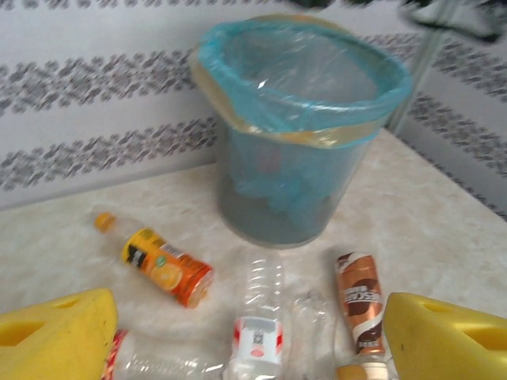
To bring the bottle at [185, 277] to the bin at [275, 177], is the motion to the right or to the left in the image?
right
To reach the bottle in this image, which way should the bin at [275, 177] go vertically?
down
